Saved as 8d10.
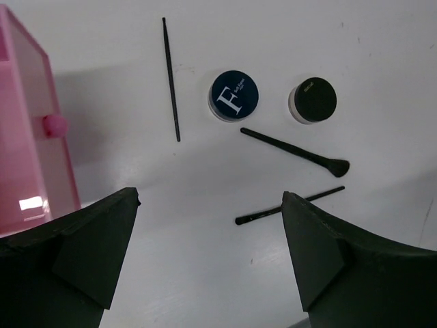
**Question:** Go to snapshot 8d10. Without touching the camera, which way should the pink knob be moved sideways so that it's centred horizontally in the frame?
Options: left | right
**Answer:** right

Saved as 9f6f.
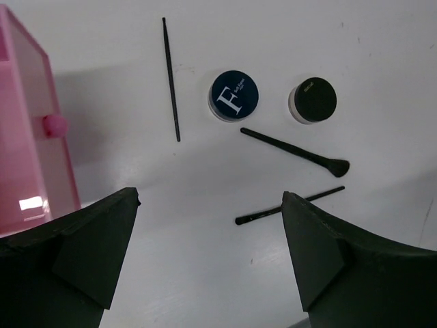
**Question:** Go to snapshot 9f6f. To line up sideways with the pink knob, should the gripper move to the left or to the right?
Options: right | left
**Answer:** left

